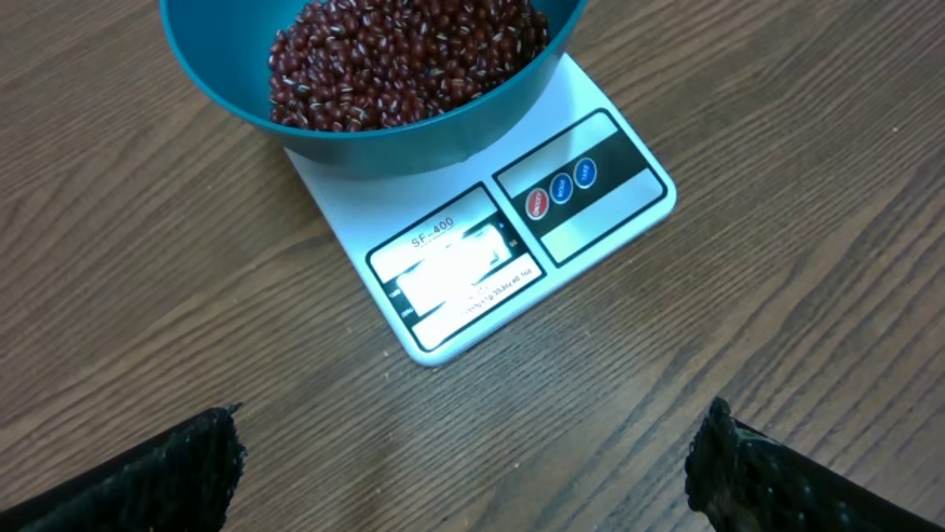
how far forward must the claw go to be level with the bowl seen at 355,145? 89 millimetres
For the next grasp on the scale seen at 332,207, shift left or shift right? Left
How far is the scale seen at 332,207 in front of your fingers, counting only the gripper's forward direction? 158 millimetres
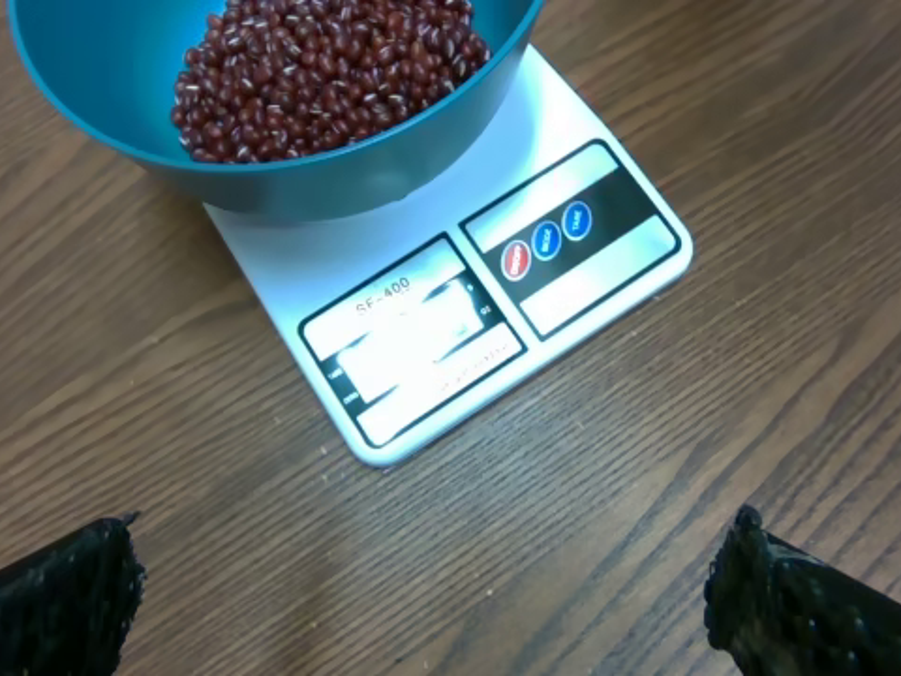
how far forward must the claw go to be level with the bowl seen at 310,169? 90 millimetres
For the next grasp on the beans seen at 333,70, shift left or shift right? Left
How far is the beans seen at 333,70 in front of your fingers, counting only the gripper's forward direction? 172 millimetres
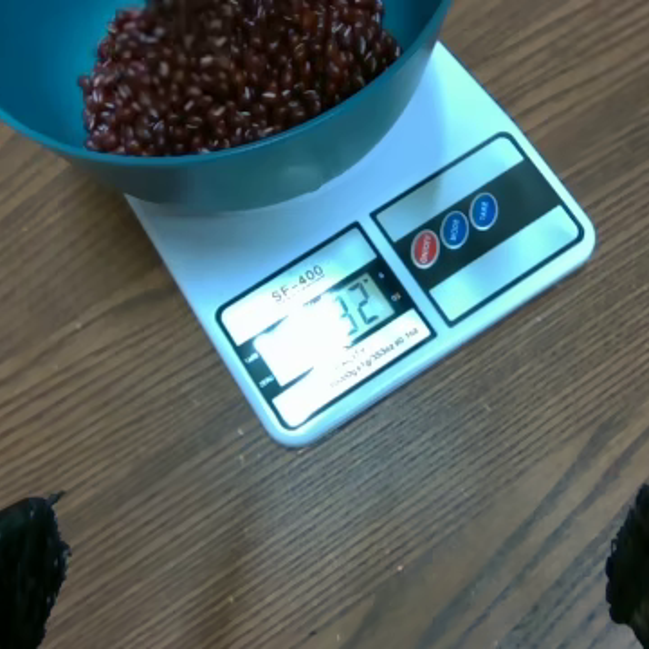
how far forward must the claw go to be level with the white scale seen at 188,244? 158 millimetres
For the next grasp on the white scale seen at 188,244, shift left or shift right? Left
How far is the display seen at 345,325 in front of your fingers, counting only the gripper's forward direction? 133 millimetres
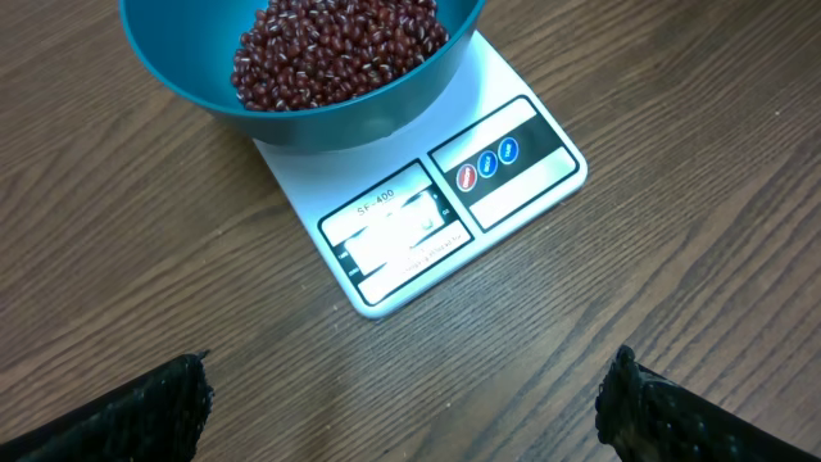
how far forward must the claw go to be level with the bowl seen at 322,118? 91 millimetres
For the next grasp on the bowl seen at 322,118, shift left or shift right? Left
